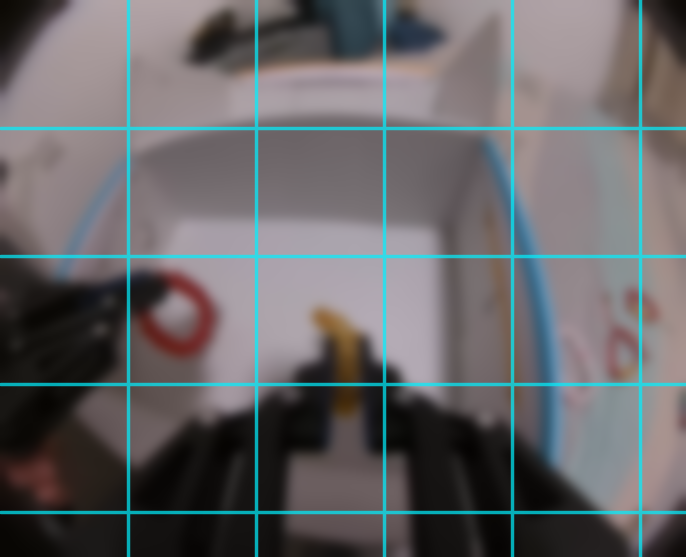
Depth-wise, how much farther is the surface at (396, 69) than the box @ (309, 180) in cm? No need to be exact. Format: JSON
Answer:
{"value_cm": 8}
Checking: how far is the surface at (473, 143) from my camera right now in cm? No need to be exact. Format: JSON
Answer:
{"value_cm": 16}
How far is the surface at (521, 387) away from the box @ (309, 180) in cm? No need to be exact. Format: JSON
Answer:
{"value_cm": 22}
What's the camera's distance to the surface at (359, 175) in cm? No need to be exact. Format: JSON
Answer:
{"value_cm": 21}
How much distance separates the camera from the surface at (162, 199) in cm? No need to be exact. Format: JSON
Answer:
{"value_cm": 25}
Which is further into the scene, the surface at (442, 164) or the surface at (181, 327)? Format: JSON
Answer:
{"value": "surface at (181, 327)"}
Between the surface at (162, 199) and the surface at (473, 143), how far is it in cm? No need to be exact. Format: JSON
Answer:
{"value_cm": 33}
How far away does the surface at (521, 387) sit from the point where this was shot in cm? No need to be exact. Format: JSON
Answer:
{"value_cm": 10}
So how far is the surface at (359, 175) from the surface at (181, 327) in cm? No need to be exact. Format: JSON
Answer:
{"value_cm": 22}
